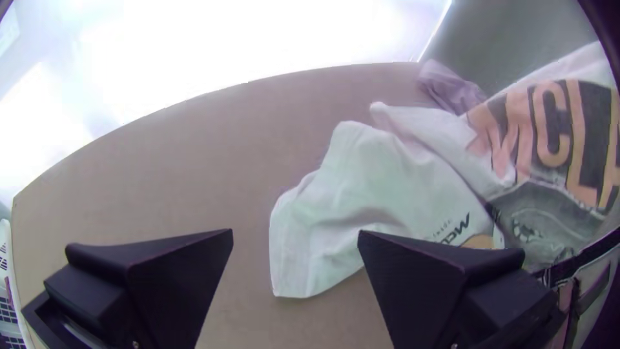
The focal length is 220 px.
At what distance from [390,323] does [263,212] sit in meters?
0.195

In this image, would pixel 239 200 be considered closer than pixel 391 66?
Yes

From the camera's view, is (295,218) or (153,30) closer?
(295,218)

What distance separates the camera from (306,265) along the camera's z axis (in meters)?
0.213

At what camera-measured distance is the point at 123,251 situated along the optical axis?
0.049 m

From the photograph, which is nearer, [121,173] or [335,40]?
[121,173]

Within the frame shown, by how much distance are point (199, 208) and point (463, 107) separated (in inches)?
22.42

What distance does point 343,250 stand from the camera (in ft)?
0.647

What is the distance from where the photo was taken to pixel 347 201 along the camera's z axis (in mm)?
198

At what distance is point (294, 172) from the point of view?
0.922 ft

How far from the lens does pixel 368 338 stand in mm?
194

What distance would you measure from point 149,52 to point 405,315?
586mm

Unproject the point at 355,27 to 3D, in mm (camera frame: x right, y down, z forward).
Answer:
(198, -488, 579)

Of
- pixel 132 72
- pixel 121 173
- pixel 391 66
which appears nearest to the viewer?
pixel 121 173

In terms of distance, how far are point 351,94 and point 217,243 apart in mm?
366

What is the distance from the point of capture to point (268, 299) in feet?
0.673

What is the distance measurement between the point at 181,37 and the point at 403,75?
540 mm

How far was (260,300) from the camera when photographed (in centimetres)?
20.3

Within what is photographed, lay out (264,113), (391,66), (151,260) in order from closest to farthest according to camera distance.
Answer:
(151,260) < (264,113) < (391,66)

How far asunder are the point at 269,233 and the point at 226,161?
0.352 ft

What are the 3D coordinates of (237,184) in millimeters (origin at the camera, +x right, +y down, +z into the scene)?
(-68, 7, 261)

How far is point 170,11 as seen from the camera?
31.5 cm

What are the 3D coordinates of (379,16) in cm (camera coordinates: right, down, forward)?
(28.6, -54.5, 56.1)
